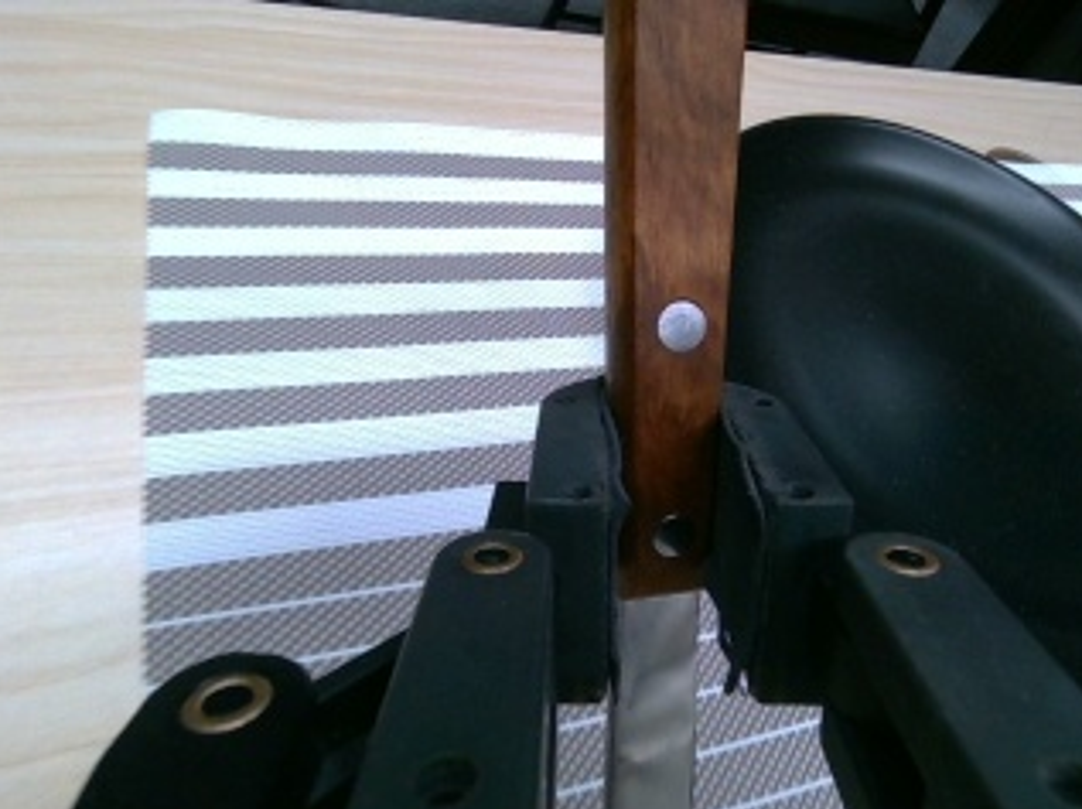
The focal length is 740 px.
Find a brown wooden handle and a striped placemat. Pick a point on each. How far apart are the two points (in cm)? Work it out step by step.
Brown wooden handle: pixel (674, 39), depth ~ 8.1 cm
Striped placemat: pixel (373, 295), depth ~ 21.3 cm
Offset across the image ~ 7.3 cm
Depth offset = 21.3 - 8.1 = 13.2 cm
Straight-line distance = sqrt(offset across the image**2 + depth offset**2) = sqrt(7.3**2 + 13.2**2) = 15.1 cm
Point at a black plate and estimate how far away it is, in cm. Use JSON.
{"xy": [991, 370], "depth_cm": 25.7}
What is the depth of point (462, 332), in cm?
21.5
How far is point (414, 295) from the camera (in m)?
0.217
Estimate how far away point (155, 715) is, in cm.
5.6
